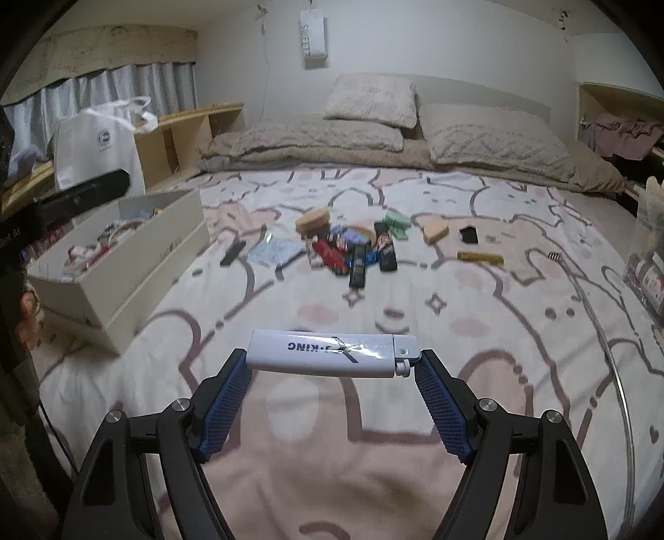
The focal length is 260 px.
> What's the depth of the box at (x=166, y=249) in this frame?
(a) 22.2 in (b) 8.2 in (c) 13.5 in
c
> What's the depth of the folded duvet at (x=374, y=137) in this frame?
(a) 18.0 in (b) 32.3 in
b
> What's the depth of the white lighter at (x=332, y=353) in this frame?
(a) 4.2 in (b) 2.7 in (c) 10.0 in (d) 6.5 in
a
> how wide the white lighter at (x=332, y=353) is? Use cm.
1.9 cm
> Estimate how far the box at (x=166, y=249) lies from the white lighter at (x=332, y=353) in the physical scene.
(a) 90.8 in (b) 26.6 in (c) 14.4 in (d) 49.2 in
c
